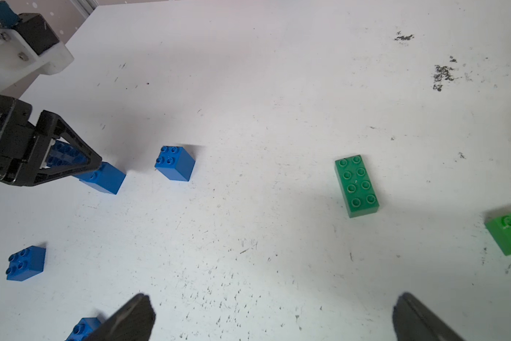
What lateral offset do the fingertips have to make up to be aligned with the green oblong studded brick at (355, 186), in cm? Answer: Close to 9.2 centimetres to the right.
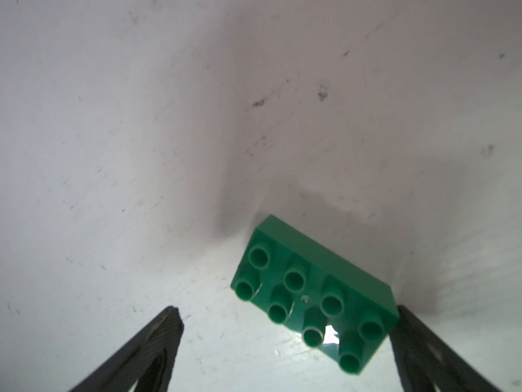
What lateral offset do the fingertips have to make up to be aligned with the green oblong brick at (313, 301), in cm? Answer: Close to 1.1 centimetres to the right.
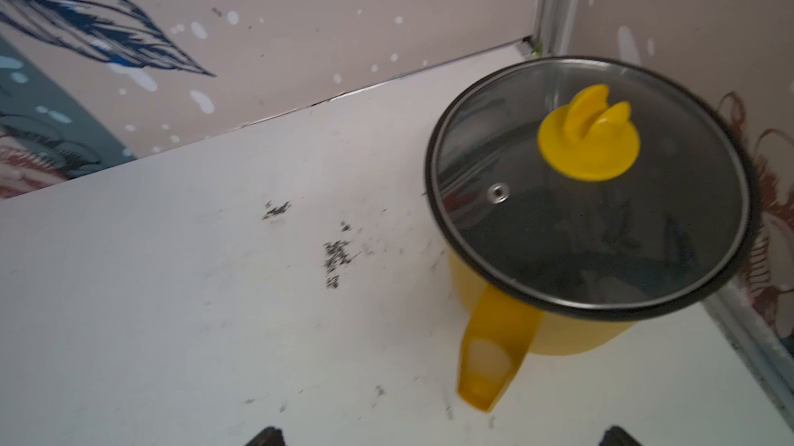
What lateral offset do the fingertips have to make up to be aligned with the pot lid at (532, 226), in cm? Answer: Close to 4.3 centimetres to the right.
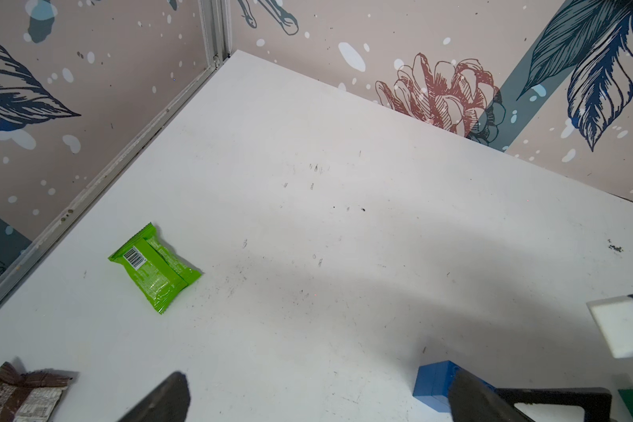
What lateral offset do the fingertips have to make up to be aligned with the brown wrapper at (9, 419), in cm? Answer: Close to 24.4 centimetres to the left.
